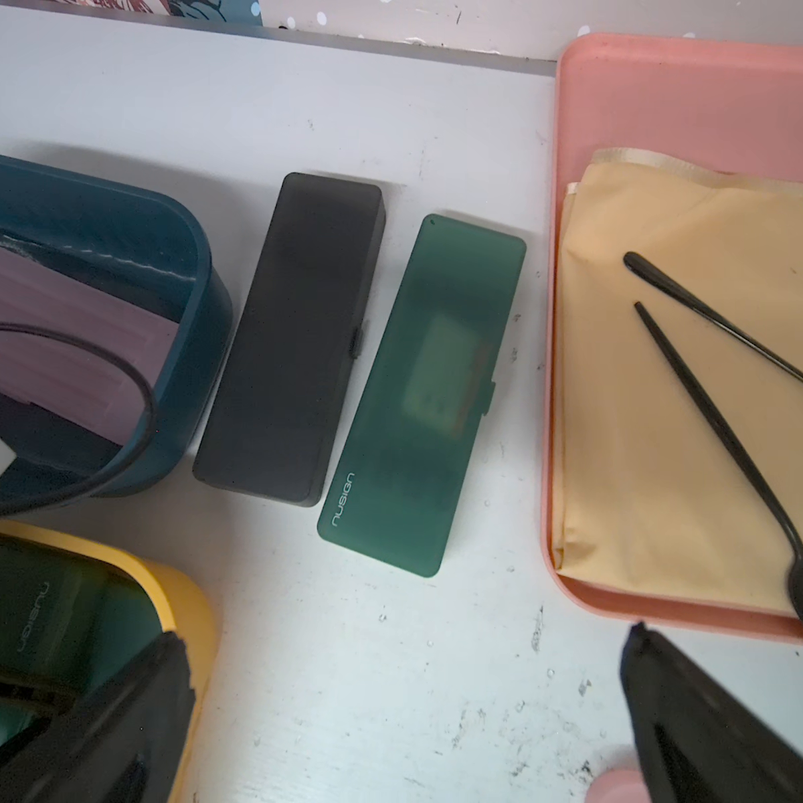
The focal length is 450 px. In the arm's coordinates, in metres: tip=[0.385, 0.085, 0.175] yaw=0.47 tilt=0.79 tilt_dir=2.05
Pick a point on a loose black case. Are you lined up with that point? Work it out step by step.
Loose black case: at (297, 339)
Going straight down, the gripper lands at: (409, 597)
Error right in the image ≈ -0.067 m
Error up in the image ≈ 0.134 m
Image right, in the arm's axes = (cos(yaw), sin(yaw)) = (cos(0.47), sin(0.47)) = (0.892, 0.453)
Image up, in the arm's axes = (-sin(yaw), cos(yaw)) = (-0.453, 0.892)
Move = error right × image right + error up × image up = -0.067 × (0.892, 0.453) + 0.134 × (-0.453, 0.892) = (-0.120, 0.089) m
New position = tip + move = (0.385, 0.085) + (-0.120, 0.089) = (0.265, 0.174) m
Distance to move = √((-0.120)² + 0.089²) = 0.149 m
Lined up (within 0.02 m)? 0.149 ≥ 0.02, so no
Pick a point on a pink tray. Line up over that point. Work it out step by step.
Pink tray: at (735, 92)
Going straight down, the gripper lands at: (409, 597)
Error right in the image ≈ 0.243 m
Error up in the image ≈ 0.328 m
Image right, in the arm's axes = (cos(yaw), sin(yaw)) = (cos(0.47), sin(0.47)) = (0.892, 0.453)
Image up, in the arm's axes = (-sin(yaw), cos(yaw)) = (-0.453, 0.892)
Move = error right × image right + error up × image up = 0.243 × (0.892, 0.453) + 0.328 × (-0.453, 0.892) = (0.068, 0.403) m
New position = tip + move = (0.385, 0.085) + (0.068, 0.403) = (0.453, 0.488) m
Distance to move = √(0.068² + 0.403²) = 0.409 m
Already lined up (within 0.02 m)? 0.409 ≥ 0.02, so no
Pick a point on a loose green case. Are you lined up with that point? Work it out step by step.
Loose green case: at (421, 396)
Going straight down, the gripper lands at: (409, 597)
Error right in the image ≈ 0.006 m
Error up in the image ≈ 0.101 m
Image right, in the arm's axes = (cos(yaw), sin(yaw)) = (cos(0.47), sin(0.47)) = (0.892, 0.453)
Image up, in the arm's axes = (-sin(yaw), cos(yaw)) = (-0.453, 0.892)
Move = error right × image right + error up × image up = 0.006 × (0.892, 0.453) + 0.101 × (-0.453, 0.892) = (-0.040, 0.093) m
New position = tip + move = (0.385, 0.085) + (-0.040, 0.093) = (0.345, 0.178) m
Distance to move = √((-0.040)² + 0.093²) = 0.101 m
Lined up (within 0.02 m)? 0.101 ≥ 0.02, so no
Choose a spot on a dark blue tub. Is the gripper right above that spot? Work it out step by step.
Dark blue tub: at (3, 175)
Going straight down, the gripper lands at: (409, 597)
Error right in the image ≈ -0.249 m
Error up in the image ≈ 0.224 m
Image right, in the arm's axes = (cos(yaw), sin(yaw)) = (cos(0.47), sin(0.47)) = (0.892, 0.453)
Image up, in the arm's axes = (-sin(yaw), cos(yaw)) = (-0.453, 0.892)
Move = error right × image right + error up × image up = -0.249 × (0.892, 0.453) + 0.224 × (-0.453, 0.892) = (-0.324, 0.087) m
New position = tip + move = (0.385, 0.085) + (-0.324, 0.087) = (0.061, 0.172) m
Distance to move = √((-0.324)² + 0.087²) = 0.335 m
Lined up (within 0.02 m)? 0.335 ≥ 0.02, so no
